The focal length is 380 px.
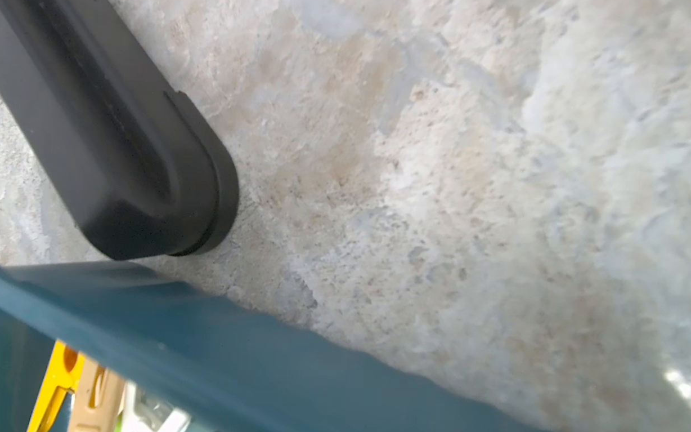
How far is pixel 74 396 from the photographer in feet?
0.401

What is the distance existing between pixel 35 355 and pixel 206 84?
121 mm

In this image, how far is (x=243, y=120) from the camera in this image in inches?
4.79

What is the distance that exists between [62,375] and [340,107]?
0.136m

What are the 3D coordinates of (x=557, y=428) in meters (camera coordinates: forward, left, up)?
(0.099, -0.051, -0.049)

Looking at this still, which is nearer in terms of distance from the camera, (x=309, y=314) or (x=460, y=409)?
(x=460, y=409)

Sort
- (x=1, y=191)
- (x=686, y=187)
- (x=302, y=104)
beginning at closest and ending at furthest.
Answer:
1. (x=686, y=187)
2. (x=302, y=104)
3. (x=1, y=191)

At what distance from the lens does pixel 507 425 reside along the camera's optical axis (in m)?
0.096

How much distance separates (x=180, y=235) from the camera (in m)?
0.102

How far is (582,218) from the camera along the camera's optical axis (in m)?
0.098

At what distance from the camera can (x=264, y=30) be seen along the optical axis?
0.120 meters

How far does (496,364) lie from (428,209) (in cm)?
4.1

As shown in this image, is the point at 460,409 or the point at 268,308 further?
the point at 268,308

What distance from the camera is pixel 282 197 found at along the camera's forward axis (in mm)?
118

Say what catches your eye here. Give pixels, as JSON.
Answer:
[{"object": "dark teal bin", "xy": [353, 404]}]

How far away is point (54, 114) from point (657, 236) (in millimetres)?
147

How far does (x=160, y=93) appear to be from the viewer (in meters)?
0.114

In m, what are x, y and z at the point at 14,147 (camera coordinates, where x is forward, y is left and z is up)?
(0.154, 0.153, 0.030)
